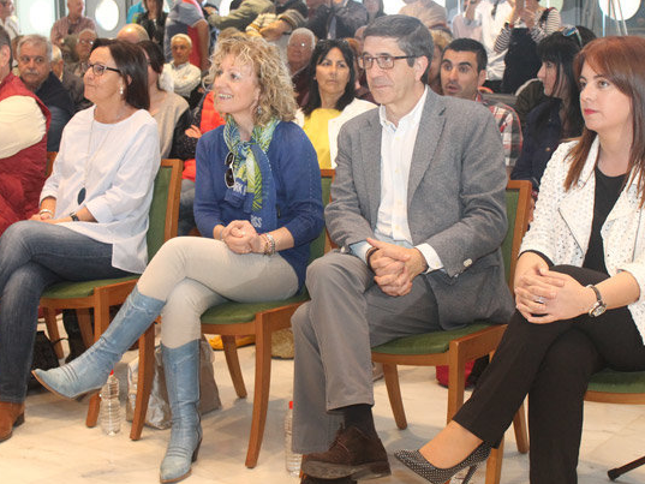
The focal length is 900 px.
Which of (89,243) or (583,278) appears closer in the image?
(583,278)

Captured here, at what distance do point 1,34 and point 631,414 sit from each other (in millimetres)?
2858

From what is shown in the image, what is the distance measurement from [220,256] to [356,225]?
43 cm

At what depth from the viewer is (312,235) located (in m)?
2.96

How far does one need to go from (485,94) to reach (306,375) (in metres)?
2.58

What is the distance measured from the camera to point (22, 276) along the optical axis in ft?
10.1

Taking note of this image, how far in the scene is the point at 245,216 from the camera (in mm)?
3036

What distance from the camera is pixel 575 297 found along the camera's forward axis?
2.09 metres

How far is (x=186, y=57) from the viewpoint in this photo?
6.54 m

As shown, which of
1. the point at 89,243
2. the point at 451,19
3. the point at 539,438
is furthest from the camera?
the point at 451,19

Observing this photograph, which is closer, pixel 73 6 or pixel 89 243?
pixel 89 243

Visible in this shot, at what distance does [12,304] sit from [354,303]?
1.32 metres

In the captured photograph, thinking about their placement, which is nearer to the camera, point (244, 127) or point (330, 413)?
point (330, 413)

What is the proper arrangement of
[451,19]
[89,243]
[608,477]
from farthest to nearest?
1. [451,19]
2. [89,243]
3. [608,477]

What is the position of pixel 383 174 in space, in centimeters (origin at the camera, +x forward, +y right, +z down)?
(272, 19, -20)

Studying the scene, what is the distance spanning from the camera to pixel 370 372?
2.38 metres

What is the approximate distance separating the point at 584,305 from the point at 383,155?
869 millimetres

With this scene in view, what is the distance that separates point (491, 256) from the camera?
2.63 meters

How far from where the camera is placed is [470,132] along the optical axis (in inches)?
103

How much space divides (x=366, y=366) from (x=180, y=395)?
2.32 feet

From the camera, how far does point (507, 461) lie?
2.78 meters

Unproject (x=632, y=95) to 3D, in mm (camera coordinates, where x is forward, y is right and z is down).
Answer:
(2267, 777, -368)

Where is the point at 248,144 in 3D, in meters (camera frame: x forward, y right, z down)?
(3.03, -0.25, -0.33)
